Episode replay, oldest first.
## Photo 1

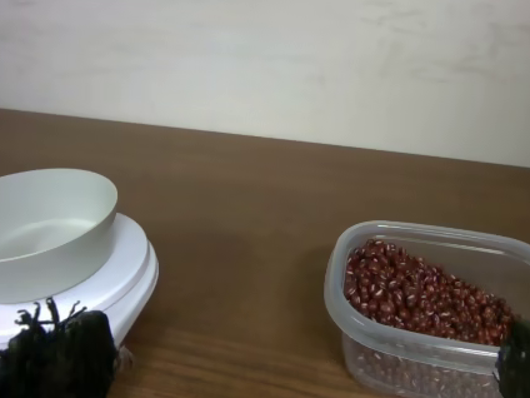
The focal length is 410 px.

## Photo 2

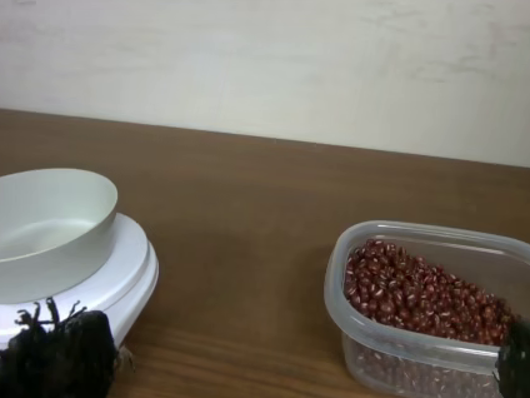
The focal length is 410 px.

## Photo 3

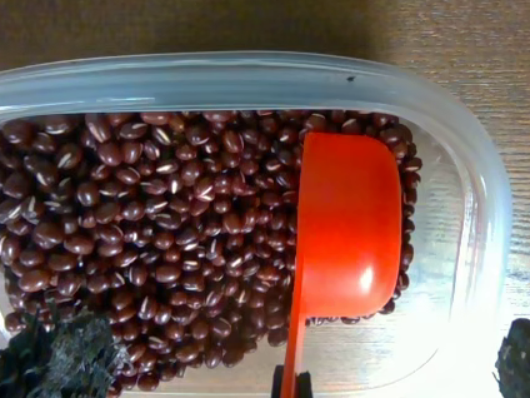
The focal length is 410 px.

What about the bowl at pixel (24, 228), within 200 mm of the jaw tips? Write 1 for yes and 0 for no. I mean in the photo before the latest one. 0
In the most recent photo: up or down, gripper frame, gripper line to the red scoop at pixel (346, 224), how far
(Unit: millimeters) up: 17
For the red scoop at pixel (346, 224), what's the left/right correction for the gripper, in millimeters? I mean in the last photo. right: 9
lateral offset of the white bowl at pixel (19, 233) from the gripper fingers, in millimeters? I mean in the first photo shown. left: 239
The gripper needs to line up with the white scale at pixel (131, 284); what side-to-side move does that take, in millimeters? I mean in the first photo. left: 135
